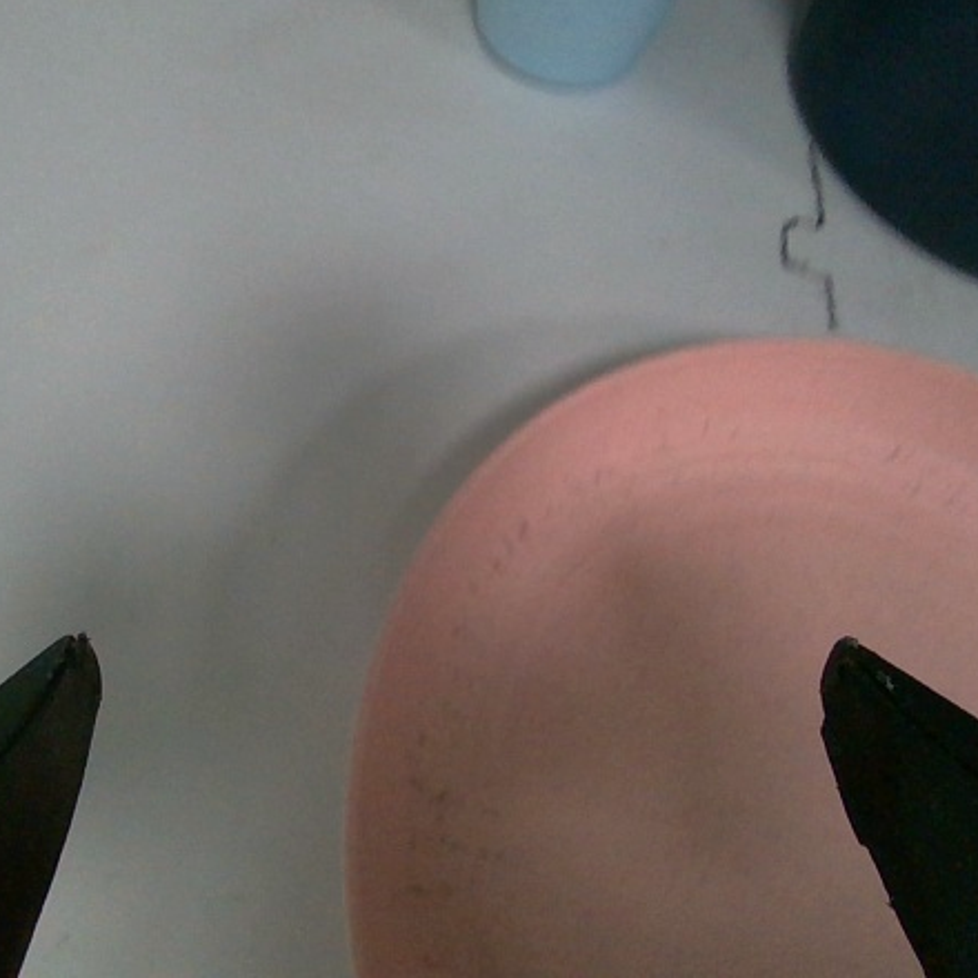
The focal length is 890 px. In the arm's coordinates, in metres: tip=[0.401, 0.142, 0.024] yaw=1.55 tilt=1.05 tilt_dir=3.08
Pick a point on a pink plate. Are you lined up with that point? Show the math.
Pink plate: pixel (596, 794)
Spot straight below the gripper: (358, 788)
Offset right in the image ≈ 0.054 m
Offset up in the image ≈ 0.002 m
Image right, in the arm's axes = (cos(yaw), sin(yaw)) = (cos(1.55), sin(1.55)) = (0.021, 1.000)
Image up, in the arm's axes = (-sin(yaw), cos(yaw)) = (-1.000, 0.021)
Move = offset right × image right + offset up × image up = 0.054 × (0.021, 1.000) + 0.002 × (-1.000, 0.021) = (-0.001, 0.054) m
New position = tip + move = (0.401, 0.142) + (-0.001, 0.054) = (0.400, 0.196) m
Length of the move = √((-0.001)² + 0.054²) = 0.054 m
Lined up (within 0.02 m)? 0.054 ≥ 0.02, so no
